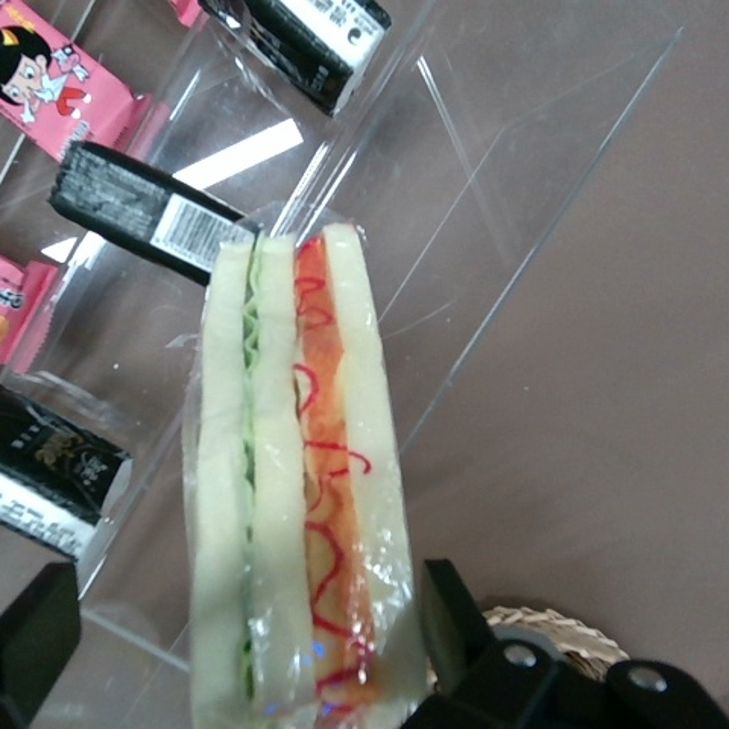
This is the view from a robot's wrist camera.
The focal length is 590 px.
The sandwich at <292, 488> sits 3 cm from the gripper's fingertips.
